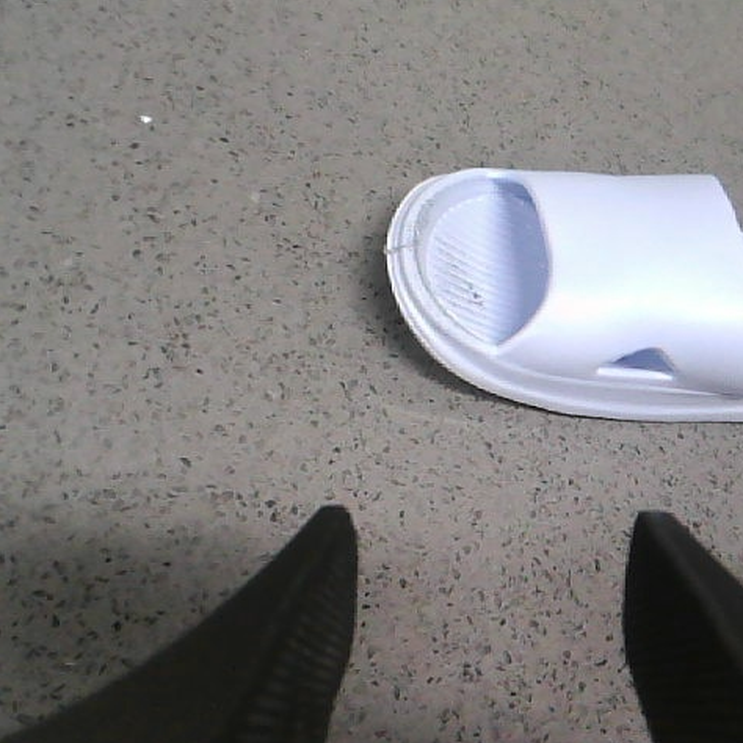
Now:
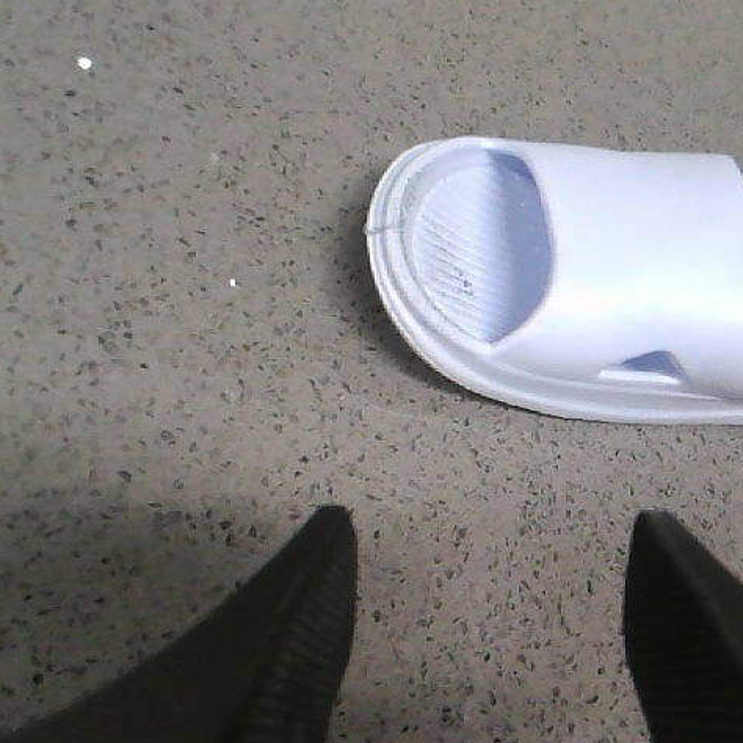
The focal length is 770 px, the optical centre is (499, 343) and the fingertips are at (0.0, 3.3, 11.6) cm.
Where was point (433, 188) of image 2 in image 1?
[445, 213]
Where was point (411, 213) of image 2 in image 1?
[425, 235]
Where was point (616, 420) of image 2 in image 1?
[620, 417]
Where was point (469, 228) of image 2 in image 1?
[478, 247]
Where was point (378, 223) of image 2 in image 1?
[395, 243]
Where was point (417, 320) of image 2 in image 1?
[431, 325]
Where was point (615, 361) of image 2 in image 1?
[610, 358]
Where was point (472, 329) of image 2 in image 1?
[481, 334]
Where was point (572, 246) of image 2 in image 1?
[568, 259]
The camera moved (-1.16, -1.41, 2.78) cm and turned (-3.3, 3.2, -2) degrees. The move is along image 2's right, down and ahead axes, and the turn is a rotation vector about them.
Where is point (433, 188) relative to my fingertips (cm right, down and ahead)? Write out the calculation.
In image 1: (445, 213)
Lens distortion: small
Corrected for the turn = (445, 213) rotated by (3.3, -3.2, 2) degrees = (406, 163)
Parallax in x = 406 - 433 = -27 px
Pixels from centre = 406 - 499 = -93 px
Depth = (focal length × move right - pixels from centre × move ahead) / parallax = (770 × (-1.16) - (-93) × 2.78) / (-27) = (-893.2 - (-258.54)) / (-27) = -634.66 / (-27) = 23.5 cm
Right of the camera = (x - centre x) × depth / focal length = (433 - 499) × 23.5 / 770 = -2.0 cm
Down from the camera = (y - centre y) × depth / focal length = (188 - 343) × 23.5 / 770 = -4.7 cm
Offset = (right, down, depth) - fingertips = (-2.0, -4.7, 23.5) - (0.0, 3.3, 11.6) = (-2.0, -8.0, 11.9) cm
Is that point where the fingertips would close? no
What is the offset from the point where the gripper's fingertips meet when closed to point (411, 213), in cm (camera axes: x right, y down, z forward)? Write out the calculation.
In image 1: (425, 235)
Lens distortion: small
Corrected for the turn = (425, 235) rotated by (3.3, -3.2, 2) degrees = (385, 185)
Parallax in y = 185 - 213 = -28 px
Pixels from centre = 185 - 343 = -158 px
Depth = (focal length × move down - pixels from centre × move ahead) / parallax = (770 × (-1.41) - (-158) × 2.78) / (-28) = (-1085.7 - (-439.24)) / (-28) = -646.46 / (-28) = 23.1 cm
Right of the camera = (x - centre x) × depth / focal length = (411 - 499) × 23.1 / 770 = -2.6 cm
Down from the camera = (y - centre y) × depth / focal length = (213 - 343) × 23.1 / 770 = -3.9 cm
Offset = (right, down, depth) - fingertips = (-2.6, -3.9, 23.1) - (0.0, 3.3, 11.6) = (-2.6, -7.2, 11.5) cm
Is that point where the fingertips would close? no
